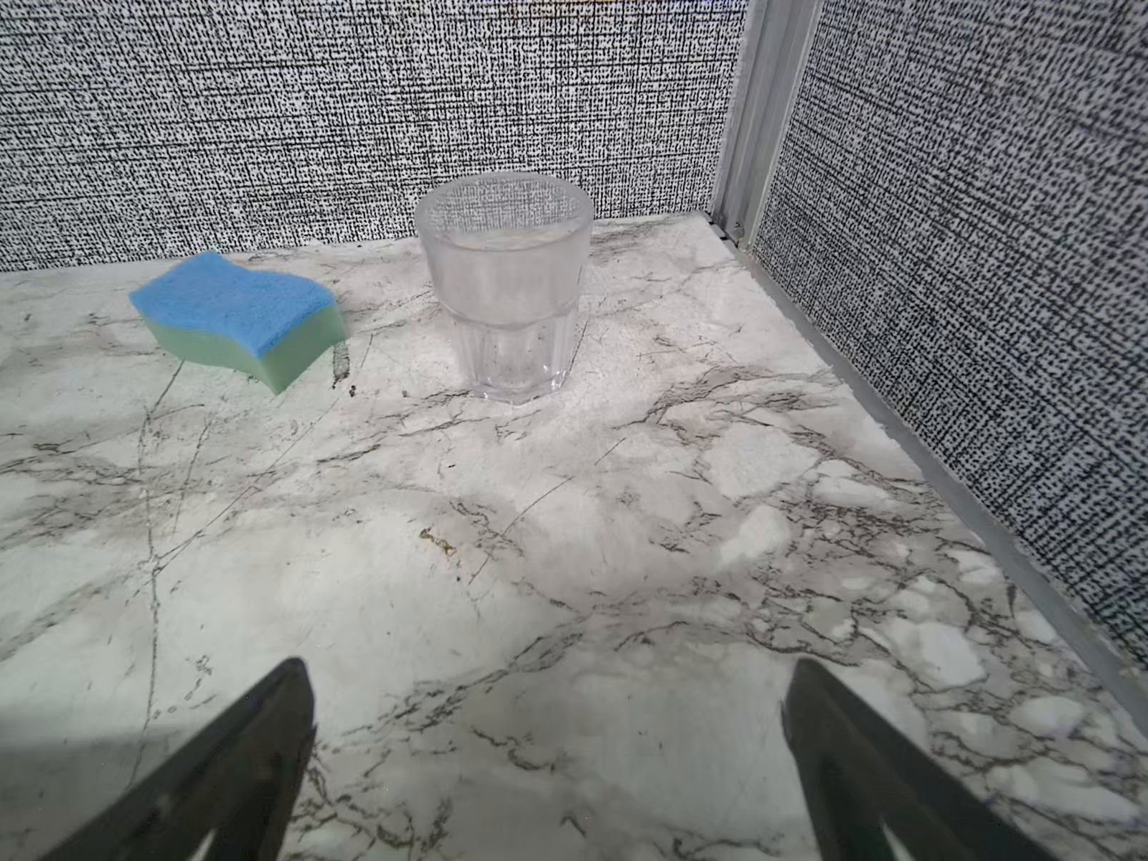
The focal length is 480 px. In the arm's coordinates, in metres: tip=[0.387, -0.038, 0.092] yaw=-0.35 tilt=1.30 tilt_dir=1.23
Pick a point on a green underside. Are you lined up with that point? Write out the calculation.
Green underside: pixel (206, 348)
Where the gripper would land if lowered straight down: (551, 794)
Offset right in the picture ≈ -0.198 m
Offset up in the picture ≈ 0.195 m
Picture right, in the arm's axes = (cos(yaw), sin(yaw)) = (cos(-0.35), sin(-0.35)) = (0.939, -0.343)
Picture up, in the arm's axes = (-sin(yaw), cos(yaw)) = (0.343, 0.939)
Move = offset right * picture right + offset up * picture up = -0.198 * (0.939, -0.343) + 0.195 * (0.343, 0.939) = (-0.119, 0.251) m
New position = tip + move = (0.387, -0.038) + (-0.119, 0.251) = (0.268, 0.213) m
Distance to move = sqrt((-0.119)^2 + 0.251^2) = 0.278 m
Lined up (within 0.02 m)? 0.278 >= 0.02, so no
